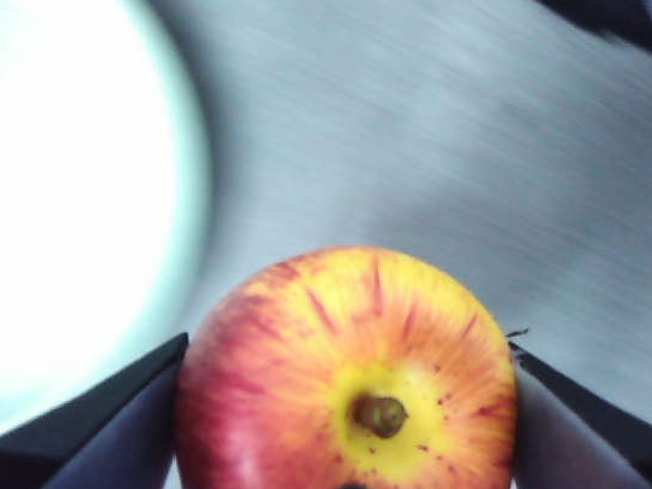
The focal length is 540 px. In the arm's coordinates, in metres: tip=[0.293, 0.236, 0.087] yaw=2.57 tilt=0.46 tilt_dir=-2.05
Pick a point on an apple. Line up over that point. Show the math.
Apple: pixel (349, 366)
Going straight down, the gripper lands at: (343, 348)
Offset right in the image ≈ 0.003 m
Offset up in the image ≈ 0.001 m
Image right, in the arm's axes = (cos(yaw), sin(yaw)) = (cos(2.57), sin(2.57)) = (-0.841, 0.541)
Image up, in the arm's axes = (-sin(yaw), cos(yaw)) = (-0.541, -0.841)
Move = offset right × image right + offset up × image up = 0.003 × (-0.841, 0.541) + 0.001 × (-0.541, -0.841) = (-0.003, 0.001) m
Goal = tip + move = (0.293, 0.236) + (-0.003, 0.001) = (0.290, 0.237) m
Length of the move = √((-0.003)² + 0.001²) = 0.003 m
Lined up before moving (within 0.02 m)? 0.003 < 0.02, so yes
